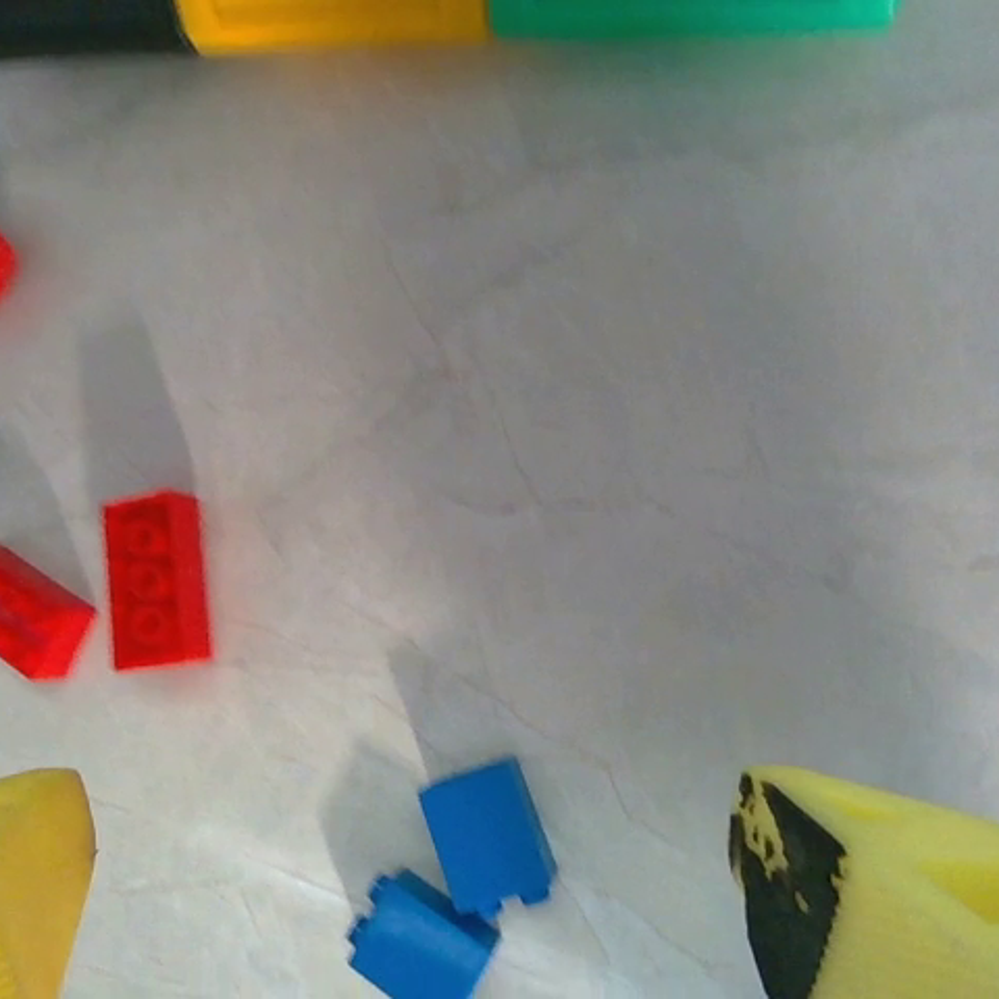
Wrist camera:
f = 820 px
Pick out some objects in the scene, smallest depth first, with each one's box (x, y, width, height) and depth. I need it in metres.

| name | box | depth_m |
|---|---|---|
| blue toy brick | [420, 758, 136, 162] | 0.252 |
| blue toy brick | [350, 870, 149, 129] | 0.256 |
| red toy brick | [104, 491, 108, 179] | 0.301 |

